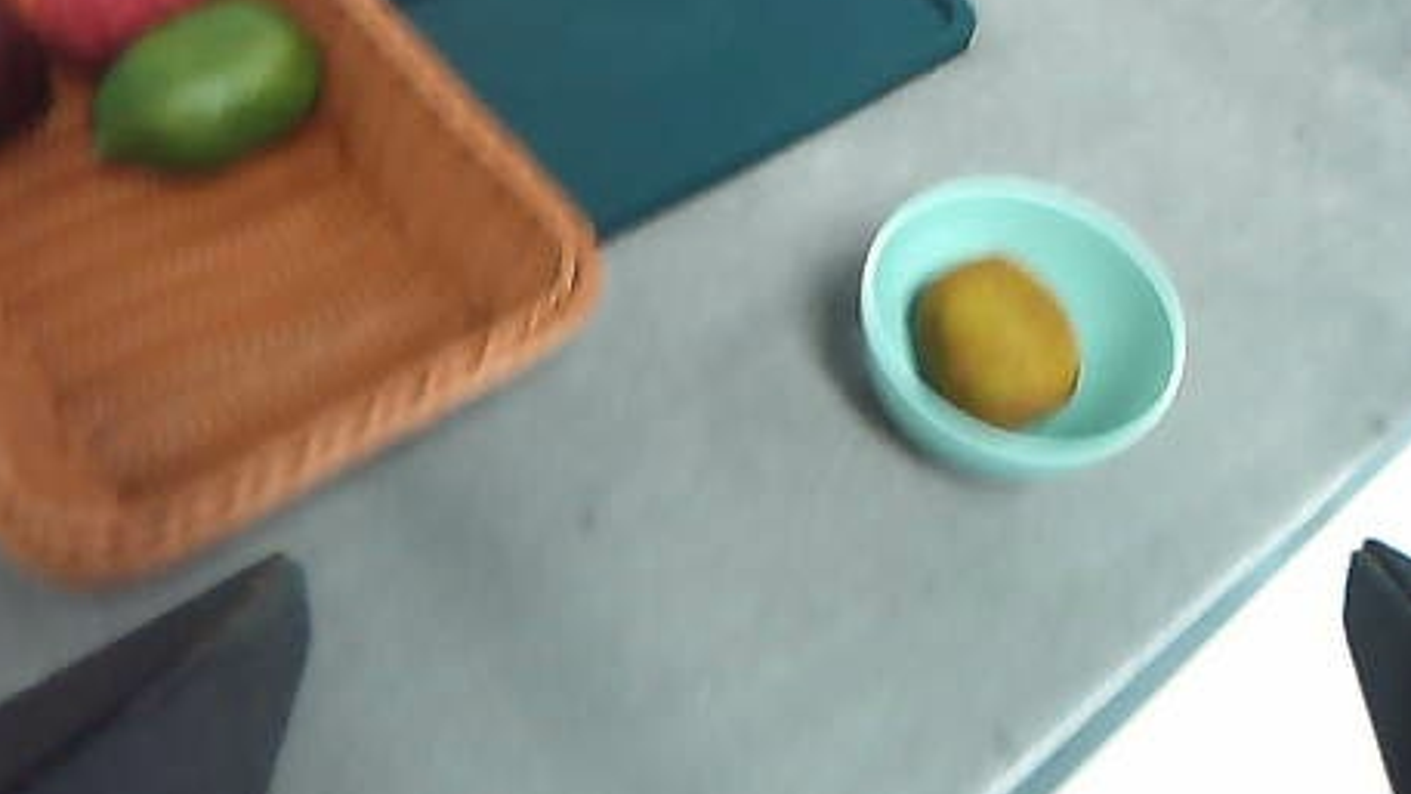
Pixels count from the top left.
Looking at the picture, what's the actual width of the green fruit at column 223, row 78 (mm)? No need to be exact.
My estimate is 53 mm.
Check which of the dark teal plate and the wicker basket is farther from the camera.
Farther: the dark teal plate
